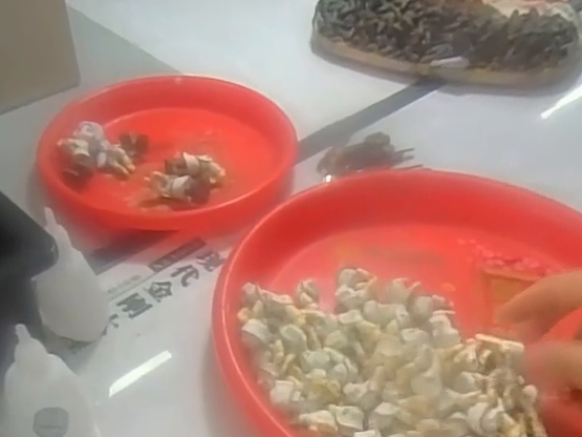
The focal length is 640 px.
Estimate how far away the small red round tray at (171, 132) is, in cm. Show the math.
Endpoints: (36, 153), (297, 153)
Real size ≈ 23.0 cm
Size in pixels = 297 - 36 = 261 px
Distance = focal length · real size / size in pixels = 640 · 23.0 / 261 = 56.4 cm
